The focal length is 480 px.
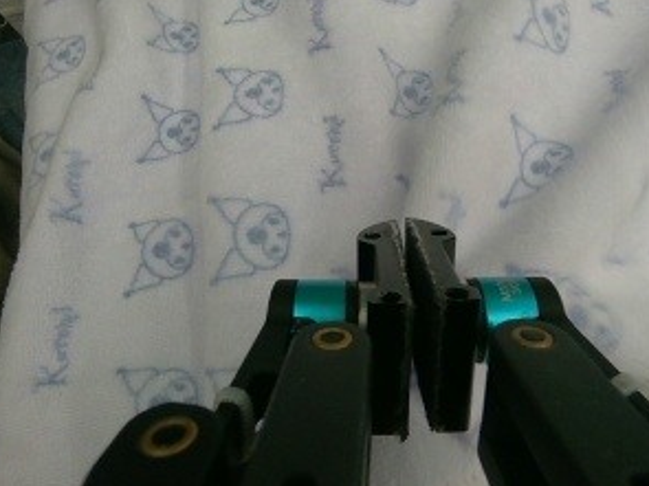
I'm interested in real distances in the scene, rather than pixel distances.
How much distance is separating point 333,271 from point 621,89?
0.414 feet

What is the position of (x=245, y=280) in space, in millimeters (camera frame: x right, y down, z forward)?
(-25, 12, 156)

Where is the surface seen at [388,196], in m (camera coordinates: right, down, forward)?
(0.023, -0.016, 0.167)

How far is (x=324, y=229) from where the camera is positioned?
163 mm

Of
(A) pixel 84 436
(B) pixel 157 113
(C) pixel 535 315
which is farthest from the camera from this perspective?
(B) pixel 157 113

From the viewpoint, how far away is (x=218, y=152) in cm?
17.2

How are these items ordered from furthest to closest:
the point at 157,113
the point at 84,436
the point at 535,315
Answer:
the point at 157,113, the point at 84,436, the point at 535,315

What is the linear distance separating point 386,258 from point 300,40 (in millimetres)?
122

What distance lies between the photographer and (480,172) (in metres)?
0.159

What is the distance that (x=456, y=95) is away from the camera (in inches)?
6.60

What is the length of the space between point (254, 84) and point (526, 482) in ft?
0.518

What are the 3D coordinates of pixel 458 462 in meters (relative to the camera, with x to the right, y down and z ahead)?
(0.032, 0.052, 0.111)

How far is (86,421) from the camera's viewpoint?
145mm

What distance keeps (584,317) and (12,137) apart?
1.048 ft

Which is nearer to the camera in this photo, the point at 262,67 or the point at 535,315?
the point at 535,315

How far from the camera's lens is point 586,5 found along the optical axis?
0.598ft

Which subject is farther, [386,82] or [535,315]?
[386,82]

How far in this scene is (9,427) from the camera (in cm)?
14.7

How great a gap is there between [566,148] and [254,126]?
0.363 feet

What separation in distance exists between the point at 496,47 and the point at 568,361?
5.68 inches

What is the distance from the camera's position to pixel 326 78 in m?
0.180

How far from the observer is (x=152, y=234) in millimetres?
167
